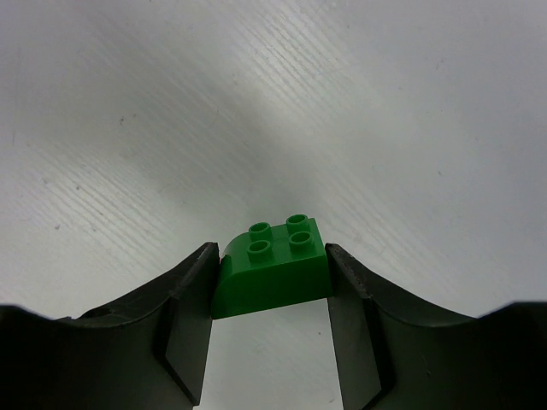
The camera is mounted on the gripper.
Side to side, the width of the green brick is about 42 mm.
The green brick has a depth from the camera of 122 mm.
